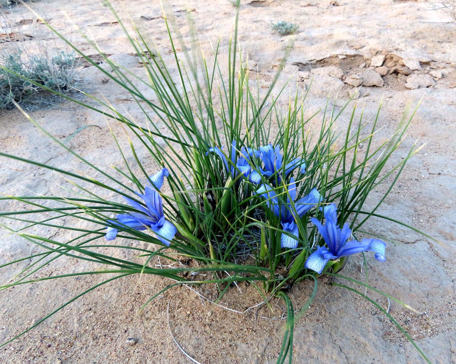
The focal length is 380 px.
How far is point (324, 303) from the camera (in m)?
0.452
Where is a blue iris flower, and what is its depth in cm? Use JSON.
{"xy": [339, 242], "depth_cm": 39.3}
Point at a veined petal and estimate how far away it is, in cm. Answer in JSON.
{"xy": [332, 227], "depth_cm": 38.3}
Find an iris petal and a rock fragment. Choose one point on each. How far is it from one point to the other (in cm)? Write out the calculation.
Iris petal: at (364, 248), depth ≈ 36.7 cm
Rock fragment: at (419, 81), depth ≈ 92.9 cm
Offset across the image ≈ 45.4 cm
Depth offset = 92.9 − 36.7 = 56.2 cm
Total distance = √(offset across the image² + depth offset²) = √(45.4² + 56.2²) = 72.2 cm
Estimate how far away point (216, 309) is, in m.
0.454
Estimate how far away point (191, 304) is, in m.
0.462
